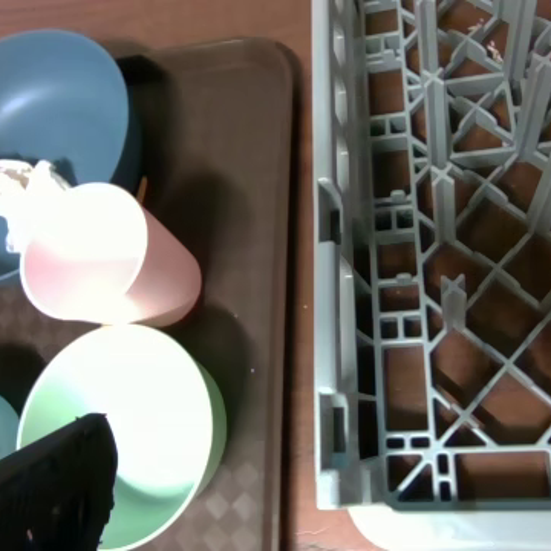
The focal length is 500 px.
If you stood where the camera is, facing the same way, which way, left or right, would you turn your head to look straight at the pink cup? left
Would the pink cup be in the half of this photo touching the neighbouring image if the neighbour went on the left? yes
